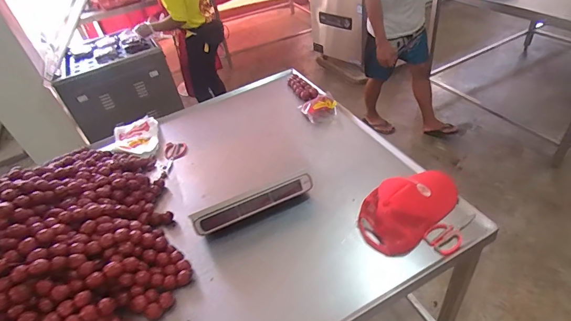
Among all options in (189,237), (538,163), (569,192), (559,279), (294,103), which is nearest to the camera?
(189,237)

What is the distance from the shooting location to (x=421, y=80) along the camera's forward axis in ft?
8.761

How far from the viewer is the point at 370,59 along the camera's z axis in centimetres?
240.0

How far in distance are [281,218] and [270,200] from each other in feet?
0.218

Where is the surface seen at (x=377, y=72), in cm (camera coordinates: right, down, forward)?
(62.7, -60.5, 244.7)

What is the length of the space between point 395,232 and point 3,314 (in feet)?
3.035

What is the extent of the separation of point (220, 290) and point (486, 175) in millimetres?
2120

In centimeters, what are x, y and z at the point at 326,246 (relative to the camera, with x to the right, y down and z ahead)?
(11.3, 24.0, 99.4)

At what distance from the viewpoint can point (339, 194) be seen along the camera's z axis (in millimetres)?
1119

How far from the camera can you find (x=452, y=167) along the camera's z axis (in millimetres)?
2487

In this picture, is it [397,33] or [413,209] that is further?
[397,33]

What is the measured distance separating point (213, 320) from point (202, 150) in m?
0.765

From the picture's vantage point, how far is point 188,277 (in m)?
0.959

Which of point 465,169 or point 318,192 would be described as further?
point 465,169

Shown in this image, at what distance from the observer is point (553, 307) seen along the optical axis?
174.8 centimetres

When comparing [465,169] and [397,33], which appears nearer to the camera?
[397,33]

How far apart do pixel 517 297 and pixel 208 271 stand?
5.370 ft

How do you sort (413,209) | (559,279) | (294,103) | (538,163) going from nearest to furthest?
(413,209)
(294,103)
(559,279)
(538,163)

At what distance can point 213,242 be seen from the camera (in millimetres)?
1039

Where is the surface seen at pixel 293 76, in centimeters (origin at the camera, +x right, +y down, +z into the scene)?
(3.8, -41.7, 178.1)

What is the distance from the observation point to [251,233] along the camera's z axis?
41.45 inches

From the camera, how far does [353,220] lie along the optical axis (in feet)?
3.366

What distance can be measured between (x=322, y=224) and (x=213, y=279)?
1.101 feet
